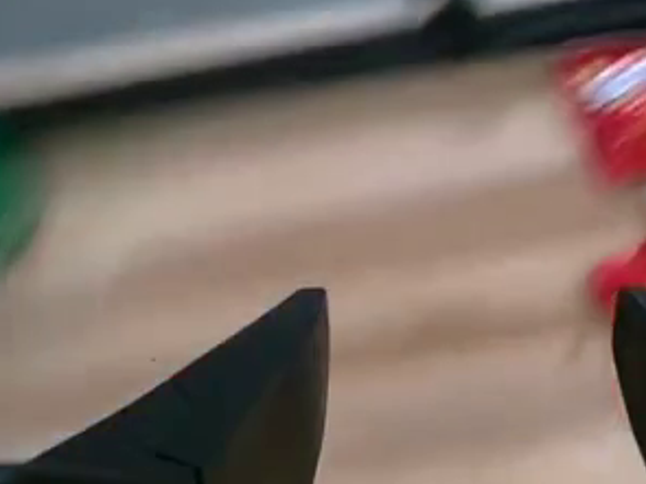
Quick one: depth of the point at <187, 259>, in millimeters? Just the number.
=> 351
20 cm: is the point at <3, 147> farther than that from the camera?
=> yes
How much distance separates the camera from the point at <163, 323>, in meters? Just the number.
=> 0.346
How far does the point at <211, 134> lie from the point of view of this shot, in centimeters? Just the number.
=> 36.4
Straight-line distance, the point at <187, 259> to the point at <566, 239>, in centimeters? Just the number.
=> 17.9
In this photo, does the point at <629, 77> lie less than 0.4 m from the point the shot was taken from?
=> yes
